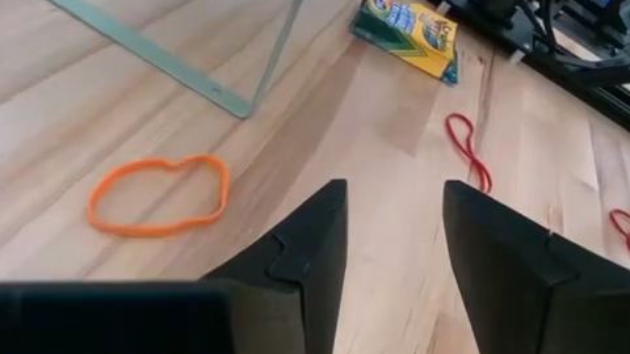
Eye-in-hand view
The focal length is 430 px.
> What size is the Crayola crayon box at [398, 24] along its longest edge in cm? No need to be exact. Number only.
10
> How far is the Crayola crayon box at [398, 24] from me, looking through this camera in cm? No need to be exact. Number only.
40
